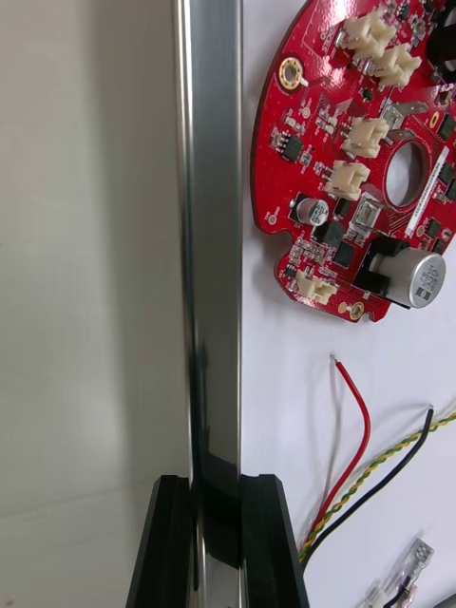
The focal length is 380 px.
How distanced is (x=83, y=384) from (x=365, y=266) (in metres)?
0.105

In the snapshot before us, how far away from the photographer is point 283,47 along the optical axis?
10.4 centimetres

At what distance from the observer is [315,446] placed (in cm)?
15.8

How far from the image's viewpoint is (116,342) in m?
0.112

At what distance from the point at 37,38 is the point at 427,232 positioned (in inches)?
5.45

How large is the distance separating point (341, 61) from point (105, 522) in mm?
168

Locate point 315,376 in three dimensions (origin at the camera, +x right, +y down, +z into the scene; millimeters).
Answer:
(37, 28, 146)

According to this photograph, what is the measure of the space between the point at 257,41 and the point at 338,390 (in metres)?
0.124

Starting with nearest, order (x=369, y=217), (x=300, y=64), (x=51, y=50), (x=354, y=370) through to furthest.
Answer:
(x=51, y=50) < (x=300, y=64) < (x=369, y=217) < (x=354, y=370)

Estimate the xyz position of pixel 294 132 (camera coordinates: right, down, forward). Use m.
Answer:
(0.022, -0.052, 0.113)

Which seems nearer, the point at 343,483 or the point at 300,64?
the point at 300,64

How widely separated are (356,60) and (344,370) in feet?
0.351

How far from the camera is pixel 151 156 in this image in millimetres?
99

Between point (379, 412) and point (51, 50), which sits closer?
point (51, 50)

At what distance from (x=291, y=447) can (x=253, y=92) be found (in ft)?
0.427

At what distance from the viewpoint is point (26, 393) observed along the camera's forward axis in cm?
10.8

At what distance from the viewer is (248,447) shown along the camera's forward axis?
0.477 ft

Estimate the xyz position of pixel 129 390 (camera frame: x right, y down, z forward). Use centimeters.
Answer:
(-2.9, 2.8, 11.9)

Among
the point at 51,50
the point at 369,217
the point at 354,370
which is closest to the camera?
the point at 51,50

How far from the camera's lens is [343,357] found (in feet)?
0.486

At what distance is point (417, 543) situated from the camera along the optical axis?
0.709 ft

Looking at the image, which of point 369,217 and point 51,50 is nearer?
point 51,50

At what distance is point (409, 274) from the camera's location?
0.421 feet
